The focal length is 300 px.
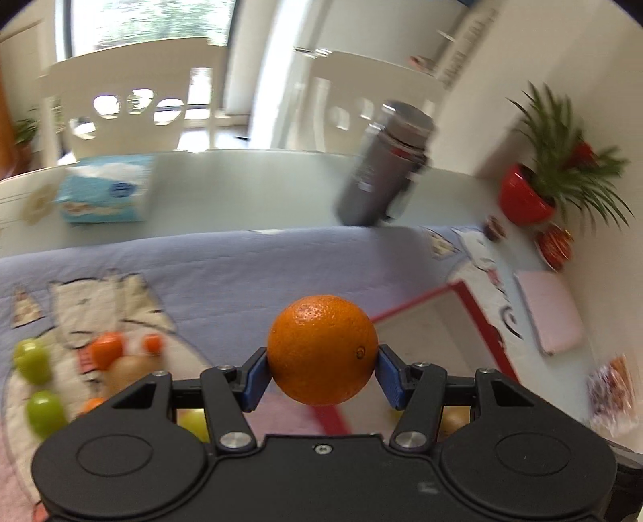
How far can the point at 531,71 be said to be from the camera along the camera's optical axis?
1.359 feet

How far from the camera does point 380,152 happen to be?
0.33 metres

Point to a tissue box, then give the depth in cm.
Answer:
(107,188), 28.9 cm

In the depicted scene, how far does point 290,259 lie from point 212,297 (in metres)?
0.10

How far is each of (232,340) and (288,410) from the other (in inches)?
3.47

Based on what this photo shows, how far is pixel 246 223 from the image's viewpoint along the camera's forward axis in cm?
38.9

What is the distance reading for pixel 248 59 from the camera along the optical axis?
1.29m

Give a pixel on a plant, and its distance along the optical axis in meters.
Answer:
(553, 157), 0.446 meters

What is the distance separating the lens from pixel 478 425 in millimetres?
61

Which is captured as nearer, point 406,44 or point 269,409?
point 269,409

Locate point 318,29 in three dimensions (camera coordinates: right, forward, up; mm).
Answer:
(-13, 693, 788)

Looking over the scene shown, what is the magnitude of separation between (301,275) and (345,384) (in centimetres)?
22.6

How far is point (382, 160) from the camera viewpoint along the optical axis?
333 mm

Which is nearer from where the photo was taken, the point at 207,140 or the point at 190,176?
the point at 190,176

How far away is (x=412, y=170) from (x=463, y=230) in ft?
0.59

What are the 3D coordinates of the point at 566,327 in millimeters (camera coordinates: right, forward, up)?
(529, 486, -99)

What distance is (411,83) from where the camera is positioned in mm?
529

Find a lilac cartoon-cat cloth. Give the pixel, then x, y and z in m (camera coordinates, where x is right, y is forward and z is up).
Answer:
(225, 273), at (-0.104, 0.313, 0.009)

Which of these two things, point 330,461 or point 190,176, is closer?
point 330,461

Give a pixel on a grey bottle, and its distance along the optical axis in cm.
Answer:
(382,168), 34.1 cm

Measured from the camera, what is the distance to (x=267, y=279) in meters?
0.33
